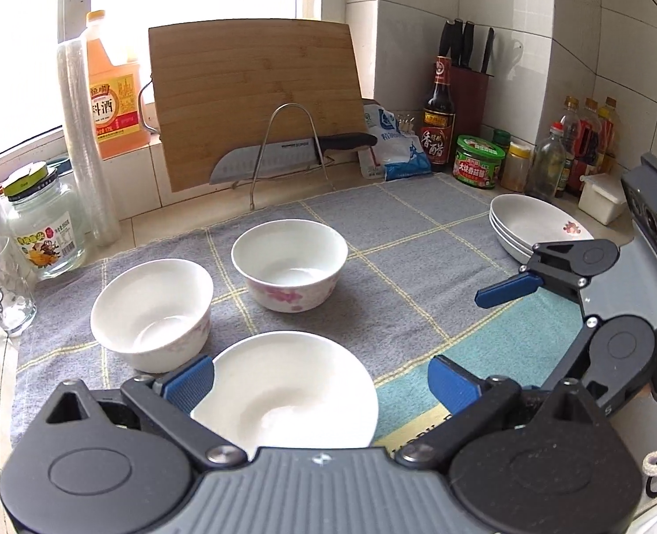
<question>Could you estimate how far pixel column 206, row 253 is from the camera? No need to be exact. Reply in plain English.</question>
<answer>Approximately 38 cm.</answer>
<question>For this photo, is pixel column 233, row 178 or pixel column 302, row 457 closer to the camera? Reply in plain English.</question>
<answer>Pixel column 302, row 457, it seems.</answer>
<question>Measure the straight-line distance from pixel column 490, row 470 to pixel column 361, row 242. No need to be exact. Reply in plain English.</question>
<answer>approx 38 cm</answer>
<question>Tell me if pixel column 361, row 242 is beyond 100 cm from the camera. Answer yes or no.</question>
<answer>no</answer>
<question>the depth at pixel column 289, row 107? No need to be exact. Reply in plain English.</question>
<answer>Estimated at 47 cm.</answer>
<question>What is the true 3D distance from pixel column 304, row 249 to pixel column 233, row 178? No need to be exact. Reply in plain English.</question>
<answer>Close to 18 cm.</answer>
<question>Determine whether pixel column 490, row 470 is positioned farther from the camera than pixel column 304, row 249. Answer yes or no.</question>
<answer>no</answer>
